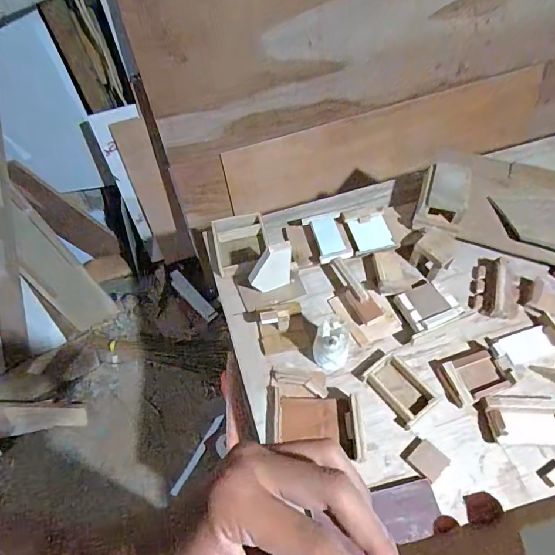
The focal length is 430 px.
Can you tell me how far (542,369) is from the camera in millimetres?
785

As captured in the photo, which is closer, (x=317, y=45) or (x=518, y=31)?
(x=317, y=45)

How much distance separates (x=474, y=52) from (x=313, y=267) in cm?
111.1

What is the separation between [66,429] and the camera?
158.9 centimetres

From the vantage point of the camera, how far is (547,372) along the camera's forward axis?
0.780 metres

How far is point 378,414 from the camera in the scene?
77.1 centimetres

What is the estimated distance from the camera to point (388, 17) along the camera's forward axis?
127.4 centimetres

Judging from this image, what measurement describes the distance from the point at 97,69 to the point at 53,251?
657mm

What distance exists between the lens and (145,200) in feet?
5.207

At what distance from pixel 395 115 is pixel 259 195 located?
0.575 meters

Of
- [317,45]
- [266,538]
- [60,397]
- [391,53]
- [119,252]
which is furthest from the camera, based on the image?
[119,252]

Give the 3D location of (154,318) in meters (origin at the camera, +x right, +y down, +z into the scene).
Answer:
(-0.505, 0.167, 1.752)

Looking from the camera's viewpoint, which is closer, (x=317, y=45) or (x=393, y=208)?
(x=393, y=208)

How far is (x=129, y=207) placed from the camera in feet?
5.391

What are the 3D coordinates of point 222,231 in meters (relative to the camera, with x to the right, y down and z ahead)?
(-0.129, -0.108, 0.999)

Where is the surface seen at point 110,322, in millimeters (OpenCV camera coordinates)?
(-681, 182, 1731)

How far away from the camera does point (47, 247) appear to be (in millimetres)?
1548

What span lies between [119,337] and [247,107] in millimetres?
1033

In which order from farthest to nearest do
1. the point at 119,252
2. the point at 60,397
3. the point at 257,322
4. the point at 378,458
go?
1. the point at 119,252
2. the point at 60,397
3. the point at 257,322
4. the point at 378,458

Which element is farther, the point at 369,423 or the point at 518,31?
the point at 518,31

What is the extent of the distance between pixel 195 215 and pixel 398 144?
82.7 centimetres

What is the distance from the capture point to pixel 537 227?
919mm

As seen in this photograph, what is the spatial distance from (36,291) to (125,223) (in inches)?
16.48
